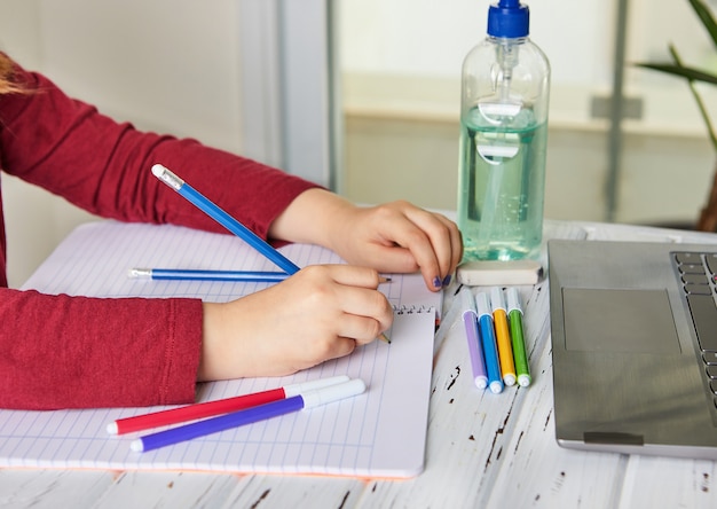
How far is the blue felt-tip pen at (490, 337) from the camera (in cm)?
75.1
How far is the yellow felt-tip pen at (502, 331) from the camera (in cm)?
75.8
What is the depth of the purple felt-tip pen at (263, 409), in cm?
66.3
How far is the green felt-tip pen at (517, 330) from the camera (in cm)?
75.7
